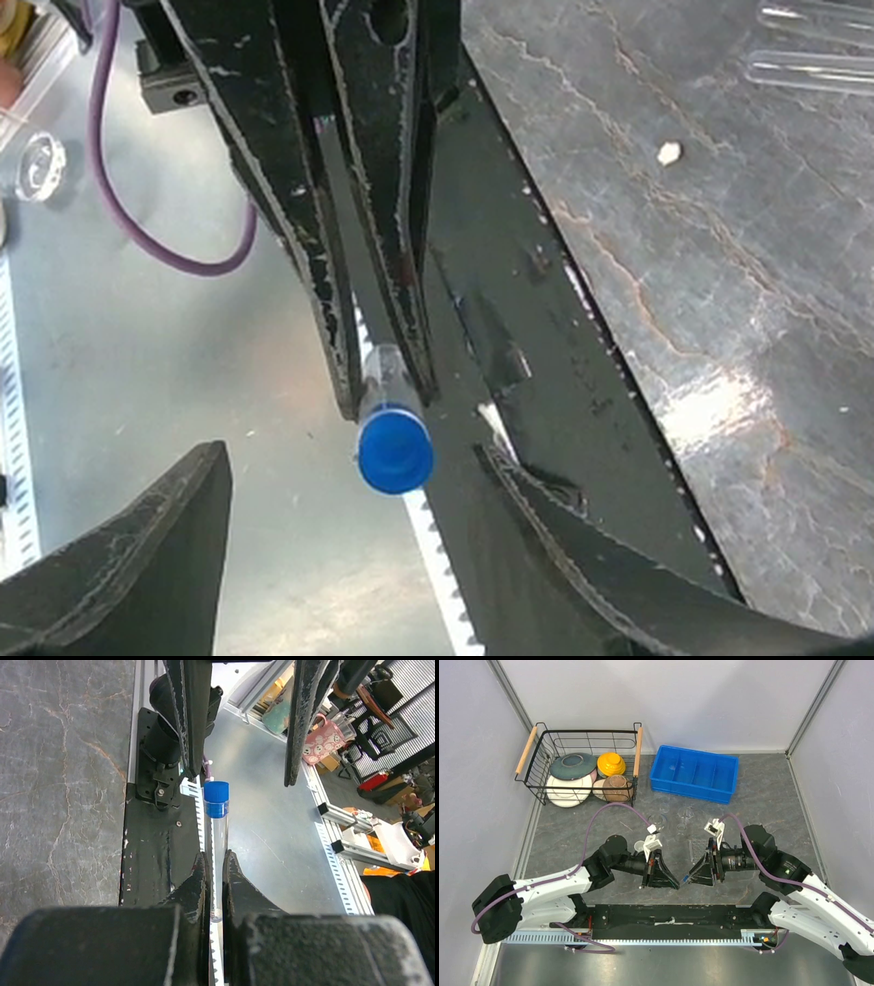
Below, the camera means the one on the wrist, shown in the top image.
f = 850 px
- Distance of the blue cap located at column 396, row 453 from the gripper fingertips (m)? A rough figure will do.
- 0.01 meters
